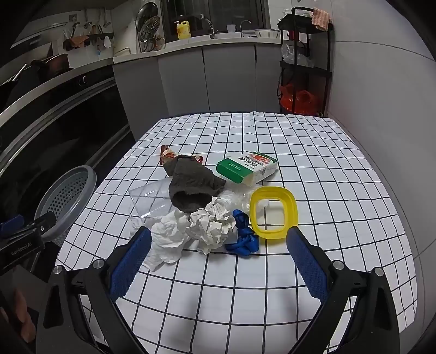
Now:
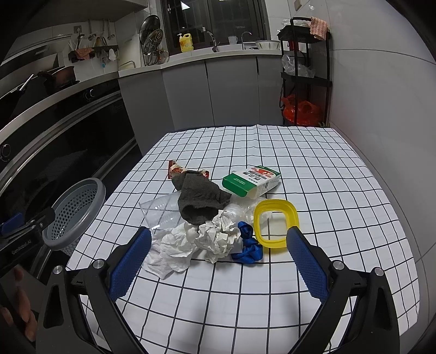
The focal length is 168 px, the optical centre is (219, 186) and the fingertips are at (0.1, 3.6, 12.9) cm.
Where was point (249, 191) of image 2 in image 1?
[245, 177]
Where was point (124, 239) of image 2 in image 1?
[114, 229]
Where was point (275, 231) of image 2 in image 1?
[271, 221]
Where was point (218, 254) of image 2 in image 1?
[211, 244]
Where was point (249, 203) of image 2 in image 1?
[245, 190]
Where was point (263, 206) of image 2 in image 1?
[259, 194]
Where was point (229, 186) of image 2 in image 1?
[223, 171]
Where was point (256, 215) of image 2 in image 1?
[252, 203]
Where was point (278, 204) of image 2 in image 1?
[276, 192]
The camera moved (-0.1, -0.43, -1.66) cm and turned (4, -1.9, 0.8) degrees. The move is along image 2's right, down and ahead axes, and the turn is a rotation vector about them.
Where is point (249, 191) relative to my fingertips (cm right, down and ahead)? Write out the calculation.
Same point in image 1: (245, 177)
Lens distortion: small
With the camera's turn undone = (245, 177) rotated by (-4, 1.9, -0.8) degrees = (251, 188)
Parallax in y = 188 - 191 = -3 px, too small to triangulate
Depth: about 24.3 cm
Right of the camera = (x - centre x) * depth / focal length = (249 - 219) * 24.3 / 168 = 4.3 cm
Down from the camera = (y - centre y) * depth / focal length = (191 - 186) * 24.3 / 168 = 0.7 cm
From the fingertips = (right, down, depth) - fingertips = (4.3, 0.7, 24.3) - (0.1, 3.6, 12.9) = (4.2, -2.9, 11.4) cm
Would the fingertips close on that exact spot? no
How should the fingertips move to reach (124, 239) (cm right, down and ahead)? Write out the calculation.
Same point in image 1: (114, 229)
Lens distortion: too large to triangulate
Depth: about 26.6 cm
Right of the camera: about -17.6 cm
Down from the camera: about 10.0 cm
From the fingertips = (right, down, depth) - fingertips = (-17.6, 10.0, 26.6) - (0.1, 3.6, 12.9) = (-17.7, 6.4, 13.7) cm
Would the fingertips close on that exact spot? no
